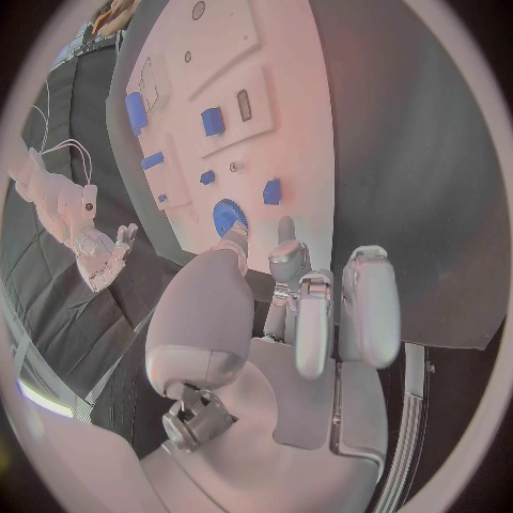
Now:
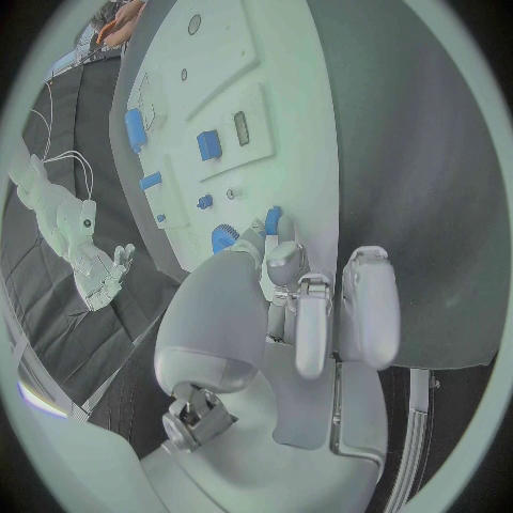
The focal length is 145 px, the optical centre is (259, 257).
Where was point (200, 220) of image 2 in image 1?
[202, 197]
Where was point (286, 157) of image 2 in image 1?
[286, 131]
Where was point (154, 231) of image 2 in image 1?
[154, 214]
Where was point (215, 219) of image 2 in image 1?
[217, 194]
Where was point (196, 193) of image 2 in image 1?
[198, 170]
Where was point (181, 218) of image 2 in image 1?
[182, 196]
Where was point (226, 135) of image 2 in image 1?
[229, 111]
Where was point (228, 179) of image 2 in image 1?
[230, 153]
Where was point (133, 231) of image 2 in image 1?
[132, 216]
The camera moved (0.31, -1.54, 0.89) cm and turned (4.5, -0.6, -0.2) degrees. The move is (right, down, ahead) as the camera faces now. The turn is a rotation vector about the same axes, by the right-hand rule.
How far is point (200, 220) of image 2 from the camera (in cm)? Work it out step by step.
Match in image 1: (202, 197)
Lens distortion: too large to triangulate
Depth by eye ≈ 22.1 cm
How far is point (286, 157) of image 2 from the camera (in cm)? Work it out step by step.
Match in image 1: (286, 131)
Lens distortion: too large to triangulate
Depth by eye ≈ 11.1 cm
